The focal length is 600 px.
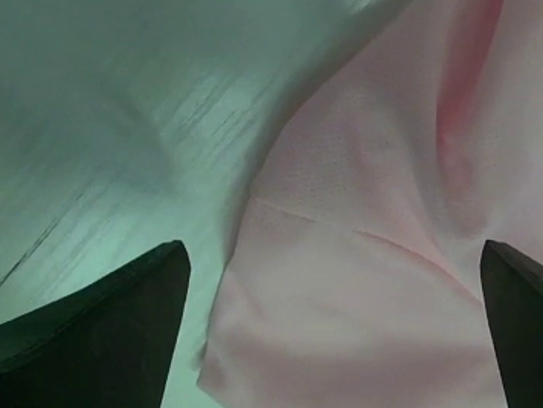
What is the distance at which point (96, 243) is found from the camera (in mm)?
169

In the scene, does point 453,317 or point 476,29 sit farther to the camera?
point 453,317

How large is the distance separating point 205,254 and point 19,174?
0.05m

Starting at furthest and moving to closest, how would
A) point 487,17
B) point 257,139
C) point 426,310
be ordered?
point 426,310 > point 257,139 > point 487,17

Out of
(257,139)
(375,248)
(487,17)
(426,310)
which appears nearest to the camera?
(487,17)

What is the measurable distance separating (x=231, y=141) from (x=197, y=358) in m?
0.09

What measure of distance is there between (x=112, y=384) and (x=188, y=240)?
0.226 feet

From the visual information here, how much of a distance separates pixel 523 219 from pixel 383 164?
0.06m

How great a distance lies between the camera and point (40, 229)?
164 mm

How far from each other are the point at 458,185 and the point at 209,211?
0.07 m

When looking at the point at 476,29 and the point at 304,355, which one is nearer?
the point at 476,29

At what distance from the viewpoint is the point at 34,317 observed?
10.2 centimetres

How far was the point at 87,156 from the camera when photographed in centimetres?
15.2

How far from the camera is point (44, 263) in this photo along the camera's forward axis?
0.561 feet

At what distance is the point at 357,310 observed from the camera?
0.20m

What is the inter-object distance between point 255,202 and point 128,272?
0.05 m

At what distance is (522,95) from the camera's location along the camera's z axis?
14.4 centimetres

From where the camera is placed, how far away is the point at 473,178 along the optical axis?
0.15m

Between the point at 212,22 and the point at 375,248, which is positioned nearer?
the point at 212,22

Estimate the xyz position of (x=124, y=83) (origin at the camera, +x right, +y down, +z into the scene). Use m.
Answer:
(-0.034, -0.028, 0.141)

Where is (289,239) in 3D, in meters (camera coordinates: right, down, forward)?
(0.005, 0.010, 0.171)

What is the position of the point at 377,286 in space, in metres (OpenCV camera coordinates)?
(0.034, 0.026, 0.190)

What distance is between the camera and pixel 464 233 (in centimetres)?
16.8
